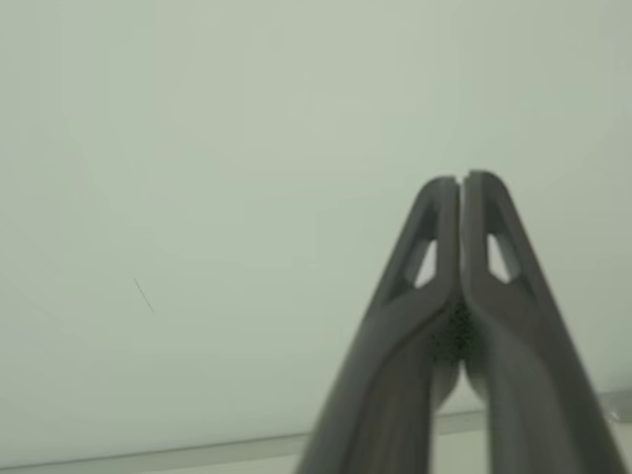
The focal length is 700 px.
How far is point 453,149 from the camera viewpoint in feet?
2.461

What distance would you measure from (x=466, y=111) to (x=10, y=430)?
2.531ft

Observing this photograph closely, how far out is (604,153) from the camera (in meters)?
0.747

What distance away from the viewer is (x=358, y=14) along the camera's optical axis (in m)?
0.654

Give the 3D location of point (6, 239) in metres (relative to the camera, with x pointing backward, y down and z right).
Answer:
(-0.842, 0.000, -0.339)

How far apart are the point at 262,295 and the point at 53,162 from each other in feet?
0.920

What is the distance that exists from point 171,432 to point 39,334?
0.240 meters

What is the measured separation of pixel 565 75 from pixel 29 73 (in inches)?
20.73

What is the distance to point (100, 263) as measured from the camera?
0.863 meters

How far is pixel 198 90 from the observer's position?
713 millimetres

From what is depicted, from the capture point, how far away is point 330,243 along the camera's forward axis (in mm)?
839

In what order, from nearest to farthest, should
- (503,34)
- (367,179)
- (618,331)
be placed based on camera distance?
(503,34), (367,179), (618,331)

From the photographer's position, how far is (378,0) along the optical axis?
643 mm

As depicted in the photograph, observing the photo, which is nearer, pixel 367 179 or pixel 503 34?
pixel 503 34

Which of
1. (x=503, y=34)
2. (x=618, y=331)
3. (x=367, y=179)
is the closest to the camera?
(x=503, y=34)

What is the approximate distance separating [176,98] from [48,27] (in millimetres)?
129

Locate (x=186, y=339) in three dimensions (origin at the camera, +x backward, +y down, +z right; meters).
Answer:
(-0.942, 0.129, -0.160)

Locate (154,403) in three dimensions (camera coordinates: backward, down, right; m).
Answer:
(-1.024, 0.224, -0.215)

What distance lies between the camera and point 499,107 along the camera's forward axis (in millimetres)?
714

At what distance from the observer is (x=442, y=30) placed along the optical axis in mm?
660

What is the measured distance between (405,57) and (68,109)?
0.336 m
